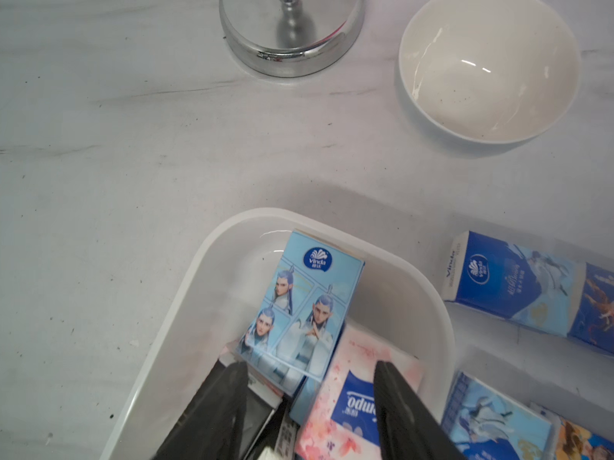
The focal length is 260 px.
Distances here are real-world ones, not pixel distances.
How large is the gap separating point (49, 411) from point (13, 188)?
0.664ft

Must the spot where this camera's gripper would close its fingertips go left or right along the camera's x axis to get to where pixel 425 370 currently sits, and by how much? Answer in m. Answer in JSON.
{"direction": "right", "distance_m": 0.067}

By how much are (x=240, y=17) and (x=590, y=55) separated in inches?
13.55

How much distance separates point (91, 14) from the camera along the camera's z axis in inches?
11.94

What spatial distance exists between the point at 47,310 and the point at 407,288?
0.307 m

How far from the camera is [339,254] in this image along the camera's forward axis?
166 mm

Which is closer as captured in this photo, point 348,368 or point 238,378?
point 238,378

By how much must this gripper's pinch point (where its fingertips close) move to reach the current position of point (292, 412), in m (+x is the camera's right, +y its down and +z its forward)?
(-0.012, 0.064, 0.079)

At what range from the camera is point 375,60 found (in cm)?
25.9

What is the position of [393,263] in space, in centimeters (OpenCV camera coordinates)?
(5.3, 1.9, 15.5)

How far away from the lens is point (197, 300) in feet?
0.585

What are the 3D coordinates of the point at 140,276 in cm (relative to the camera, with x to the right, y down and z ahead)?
(-14.9, 3.9, 23.4)

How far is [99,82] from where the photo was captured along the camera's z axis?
282 mm

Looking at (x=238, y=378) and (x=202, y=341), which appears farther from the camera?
(x=202, y=341)

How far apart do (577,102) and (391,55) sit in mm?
177

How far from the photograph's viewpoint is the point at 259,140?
0.252m

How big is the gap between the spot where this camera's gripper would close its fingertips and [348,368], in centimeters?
6.6

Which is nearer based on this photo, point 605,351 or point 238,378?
point 238,378

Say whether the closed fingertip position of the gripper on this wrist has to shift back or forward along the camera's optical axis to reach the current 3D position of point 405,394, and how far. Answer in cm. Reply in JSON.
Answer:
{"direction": "back", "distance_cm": 1.9}

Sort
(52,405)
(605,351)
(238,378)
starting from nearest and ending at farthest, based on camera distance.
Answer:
(238,378) → (605,351) → (52,405)

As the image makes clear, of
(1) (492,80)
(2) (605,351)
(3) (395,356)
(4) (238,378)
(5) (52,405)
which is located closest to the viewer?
(4) (238,378)

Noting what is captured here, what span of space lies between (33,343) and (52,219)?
0.344 ft

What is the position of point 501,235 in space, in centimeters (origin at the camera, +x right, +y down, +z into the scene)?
(16.5, 0.4, 21.5)

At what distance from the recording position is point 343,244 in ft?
0.531

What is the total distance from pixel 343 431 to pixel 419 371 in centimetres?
5.4

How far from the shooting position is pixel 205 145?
0.839 feet

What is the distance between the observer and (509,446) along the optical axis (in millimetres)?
162
